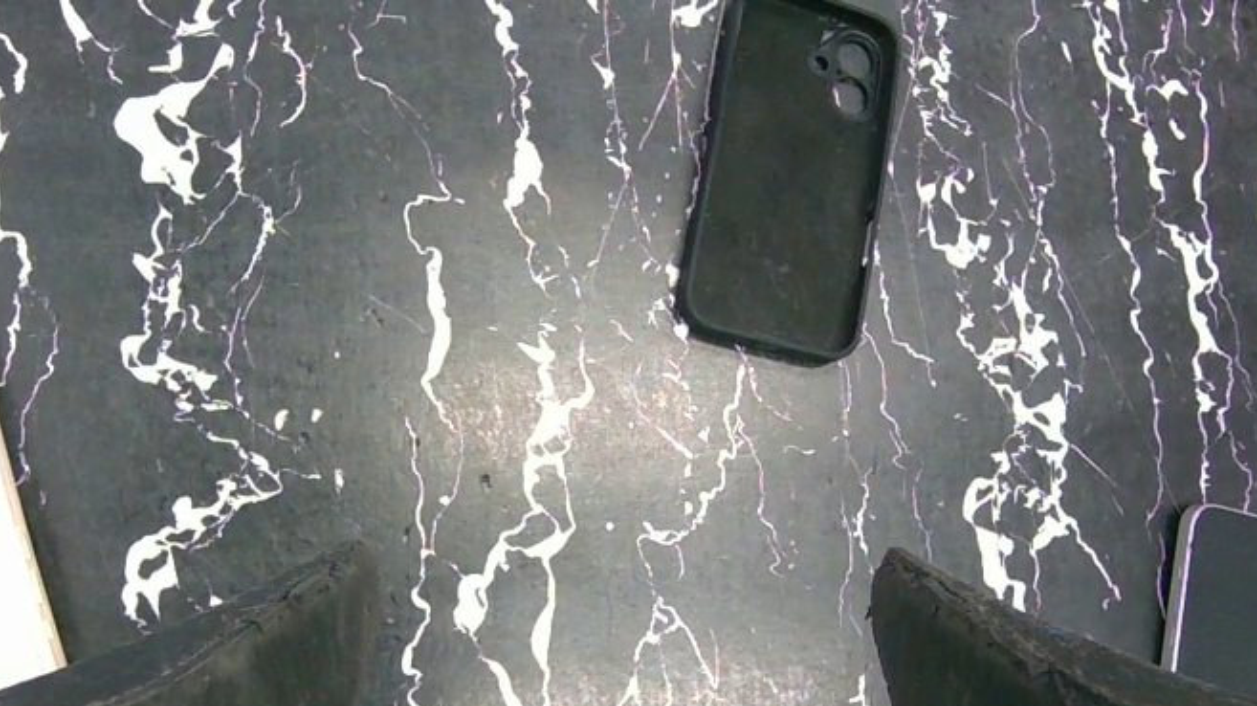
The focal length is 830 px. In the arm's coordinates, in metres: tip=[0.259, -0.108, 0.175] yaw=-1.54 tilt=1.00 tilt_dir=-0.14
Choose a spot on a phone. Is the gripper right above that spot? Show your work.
Phone: pixel (804, 66)
Going straight down, the gripper lands at: (513, 559)
Gap right in the picture ≈ 0.115 m
Gap up in the picture ≈ 0.205 m
Picture right, in the arm's axes = (cos(yaw), sin(yaw)) = (cos(-1.54), sin(-1.54)) = (0.031, -1.000)
Picture up, in the arm's axes = (-sin(yaw), cos(yaw)) = (1.000, 0.031)
Move = gap right × picture right + gap up × picture up = 0.115 × (0.031, -1.000) + 0.205 × (1.000, 0.031) = (0.209, -0.109) m
Target = tip + move = (0.259, -0.108) + (0.209, -0.109) = (0.468, -0.217) m
Length of the move = √(0.209² + (-0.109)²) = 0.236 m
Lined up (within 0.02 m)? 0.236 ≥ 0.02, so no
